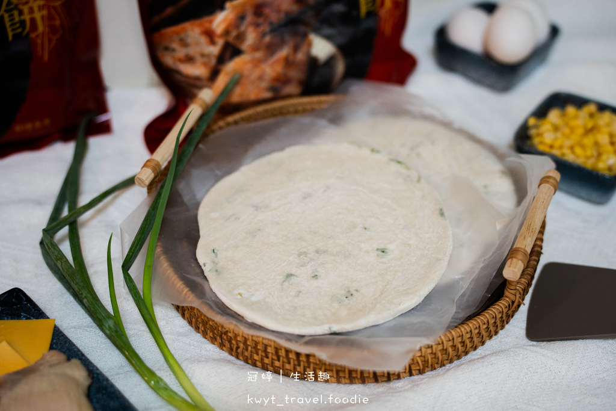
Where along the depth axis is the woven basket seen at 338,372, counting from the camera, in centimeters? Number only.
39.9
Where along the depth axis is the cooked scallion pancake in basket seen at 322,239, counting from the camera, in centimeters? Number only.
44.5
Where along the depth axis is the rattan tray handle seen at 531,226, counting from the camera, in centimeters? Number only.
43.0
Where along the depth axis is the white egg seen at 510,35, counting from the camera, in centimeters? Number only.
62.6
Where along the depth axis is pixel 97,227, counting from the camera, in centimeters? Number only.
51.4
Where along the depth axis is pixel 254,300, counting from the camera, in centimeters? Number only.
40.9
